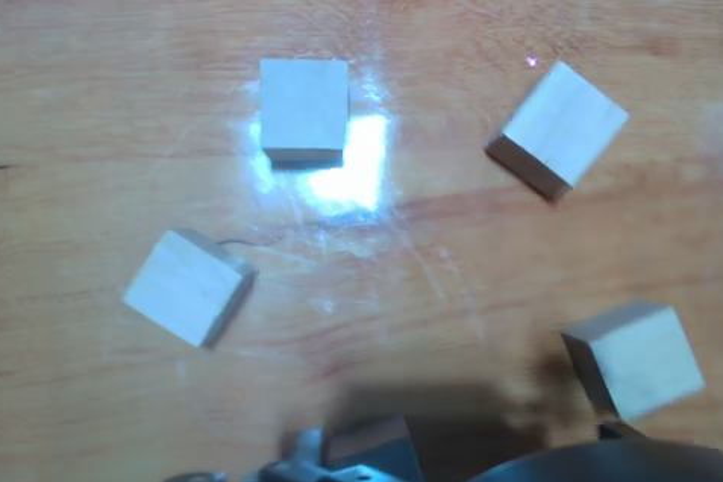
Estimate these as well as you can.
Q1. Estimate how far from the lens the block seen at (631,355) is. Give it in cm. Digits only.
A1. 38.0

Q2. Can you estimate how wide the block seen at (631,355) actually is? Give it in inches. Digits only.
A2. 2.5

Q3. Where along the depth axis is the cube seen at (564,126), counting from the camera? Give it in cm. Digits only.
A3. 37.7

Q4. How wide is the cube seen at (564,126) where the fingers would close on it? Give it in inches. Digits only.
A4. 2.6

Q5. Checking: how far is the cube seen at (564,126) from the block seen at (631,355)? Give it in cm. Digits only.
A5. 13.1

